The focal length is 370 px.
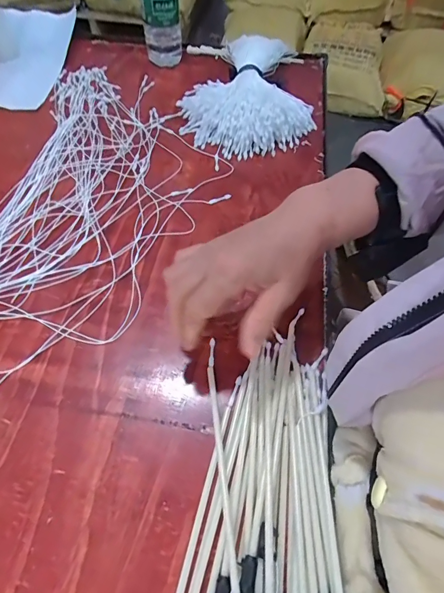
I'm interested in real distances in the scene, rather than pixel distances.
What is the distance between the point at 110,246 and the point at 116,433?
21.9 centimetres

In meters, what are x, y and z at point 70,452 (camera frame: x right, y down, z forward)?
(-0.133, 0.137, 0.324)

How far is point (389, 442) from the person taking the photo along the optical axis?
0.226 metres

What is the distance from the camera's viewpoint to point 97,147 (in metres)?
0.536

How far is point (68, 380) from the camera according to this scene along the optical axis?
357 millimetres

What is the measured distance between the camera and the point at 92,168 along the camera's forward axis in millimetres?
516

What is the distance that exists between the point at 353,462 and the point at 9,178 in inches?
21.69

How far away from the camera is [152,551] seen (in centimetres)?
28.6

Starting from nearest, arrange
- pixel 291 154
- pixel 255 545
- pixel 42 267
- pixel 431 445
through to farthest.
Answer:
pixel 431 445 → pixel 255 545 → pixel 42 267 → pixel 291 154

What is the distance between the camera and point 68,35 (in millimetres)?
684

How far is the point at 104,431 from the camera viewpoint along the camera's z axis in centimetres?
33.2

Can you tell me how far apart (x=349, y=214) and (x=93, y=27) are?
2569 mm

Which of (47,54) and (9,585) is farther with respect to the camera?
(47,54)

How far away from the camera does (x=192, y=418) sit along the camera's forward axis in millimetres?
340

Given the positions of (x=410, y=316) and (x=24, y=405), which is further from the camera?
(x=24, y=405)

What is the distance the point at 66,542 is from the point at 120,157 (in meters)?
0.463

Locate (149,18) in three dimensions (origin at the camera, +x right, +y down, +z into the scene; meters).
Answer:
(-0.123, -0.471, 0.623)

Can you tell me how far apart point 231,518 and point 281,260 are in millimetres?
202

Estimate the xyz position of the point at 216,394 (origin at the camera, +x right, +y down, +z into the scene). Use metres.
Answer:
(-0.005, 0.093, 0.349)

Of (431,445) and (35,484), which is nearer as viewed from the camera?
(431,445)

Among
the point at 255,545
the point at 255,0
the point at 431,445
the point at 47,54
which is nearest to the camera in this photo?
the point at 431,445

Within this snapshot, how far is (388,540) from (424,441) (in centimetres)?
6.2

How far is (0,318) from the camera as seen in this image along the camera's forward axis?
390 mm
